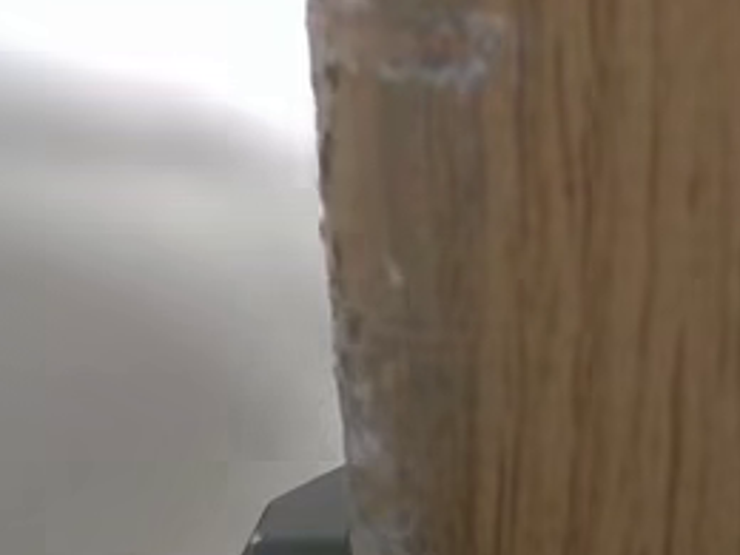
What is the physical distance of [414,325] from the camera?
0.175 feet

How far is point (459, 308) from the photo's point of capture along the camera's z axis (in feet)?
0.172

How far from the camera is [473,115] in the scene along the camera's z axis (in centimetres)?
5.1

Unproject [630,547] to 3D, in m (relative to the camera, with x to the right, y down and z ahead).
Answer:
(0.013, 0.013, 0.054)

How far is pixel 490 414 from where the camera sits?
0.053m

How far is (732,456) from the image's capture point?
5.4 centimetres

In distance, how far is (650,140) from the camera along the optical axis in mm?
51

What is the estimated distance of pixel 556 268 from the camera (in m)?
0.052

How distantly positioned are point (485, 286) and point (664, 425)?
0.44 inches

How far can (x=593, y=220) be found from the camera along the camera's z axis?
5.1 cm

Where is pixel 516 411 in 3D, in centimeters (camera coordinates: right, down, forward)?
(0.7, 0.6, 5.3)

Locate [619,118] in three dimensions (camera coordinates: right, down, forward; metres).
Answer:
(0.011, -0.007, 0.051)

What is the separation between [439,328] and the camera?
0.053m
